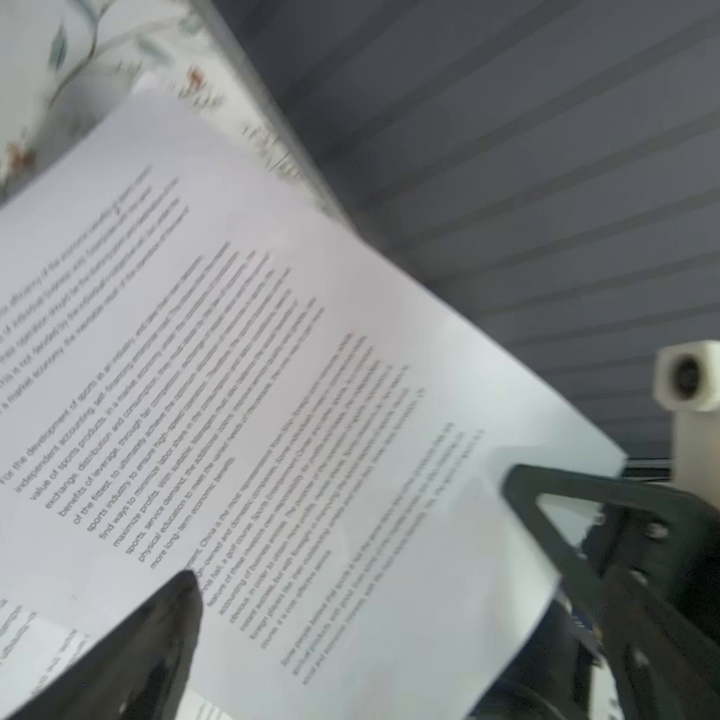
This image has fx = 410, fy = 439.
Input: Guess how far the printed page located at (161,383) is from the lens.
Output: Close to 178mm.
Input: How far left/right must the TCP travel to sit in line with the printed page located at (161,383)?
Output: About 103mm left, I think.
